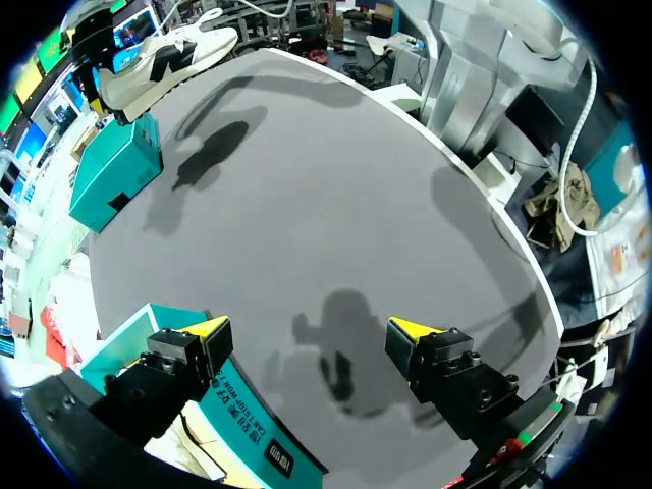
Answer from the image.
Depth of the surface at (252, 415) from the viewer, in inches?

8.7 inches.

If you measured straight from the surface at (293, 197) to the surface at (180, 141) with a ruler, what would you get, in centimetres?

42.4 centimetres.

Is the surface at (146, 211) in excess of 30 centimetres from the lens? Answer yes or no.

Yes.

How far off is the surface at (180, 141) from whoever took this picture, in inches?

19.1 inches.

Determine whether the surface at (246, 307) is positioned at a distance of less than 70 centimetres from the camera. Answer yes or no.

Yes.

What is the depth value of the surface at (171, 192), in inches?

16.5 inches.

